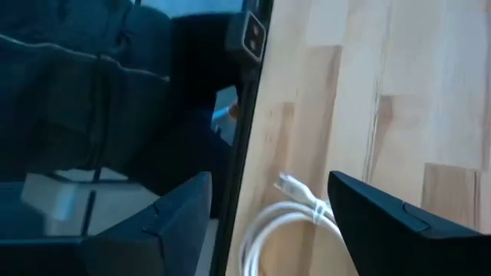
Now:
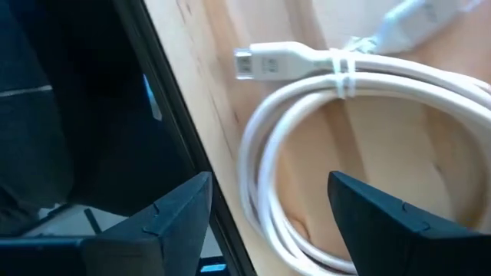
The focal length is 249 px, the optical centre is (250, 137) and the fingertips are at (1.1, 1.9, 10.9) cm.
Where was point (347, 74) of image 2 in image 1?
[319, 214]
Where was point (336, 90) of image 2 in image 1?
[312, 218]
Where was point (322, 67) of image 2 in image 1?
[311, 204]
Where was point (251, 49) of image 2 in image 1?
[287, 177]
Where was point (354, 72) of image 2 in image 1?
[322, 215]
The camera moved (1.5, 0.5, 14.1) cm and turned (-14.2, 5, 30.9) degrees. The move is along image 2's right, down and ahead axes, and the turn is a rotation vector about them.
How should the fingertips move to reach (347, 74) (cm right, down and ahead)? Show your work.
Match in image 1: (319, 214)
Lens distortion: small
With the camera's turn undone = (319, 214) rotated by (14.2, -5, -30.9) degrees = (308, 114)
Shift in y = 114 - 74 = 40 px
Pixels from centre = 114 - 137 = -23 px
Depth = (focal length · move down - pixels from centre · move ahead) / shift = (249 · 0.5 - (-23) · 14.1) / 40 = (124.5 - (-324.3)) / 40 = 448.8 / 40 = 11.2 cm
Right of the camera = (x - centre x) · depth / focal length = (347 - 250) · 11.2 / 249 = 4.4 cm
Down from the camera = (y - centre y) · depth / focal length = (74 - 137) · 11.2 / 249 = -2.8 cm
Offset = (right, down, depth) - fingertips = (4.4, -2.8, 11.2) - (1.1, 1.9, 10.9) = (3.3, -4.7, 0.3) cm
Is that point where the fingertips would close? no
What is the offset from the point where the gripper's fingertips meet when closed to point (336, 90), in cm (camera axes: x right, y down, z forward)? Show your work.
Match in image 1: (312, 218)
Lens distortion: small
With the camera's turn undone = (312, 218) rotated by (14.2, -5, -30.9) degrees = (304, 121)
Shift in x = 304 - 336 = -32 px
Pixels from centre = 304 - 250 = 54 px
Depth = (focal length · move right - pixels from centre · move ahead) / shift = (249 · 1.5 - 54 · 14.1) / (-32) = (373.5 - 761.4) / (-32) = -387.9 / (-32) = 12.1 cm
Right of the camera = (x - centre x) · depth / focal length = (336 - 250) · 12.1 / 249 = 4.2 cm
Down from the camera = (y - centre y) · depth / focal length = (90 - 137) · 12.1 / 249 = -2.3 cm
Offset = (right, down, depth) - fingertips = (4.2, -2.3, 12.1) - (1.1, 1.9, 10.9) = (3.1, -4.2, 1.2) cm
Is that point where the fingertips would close? no
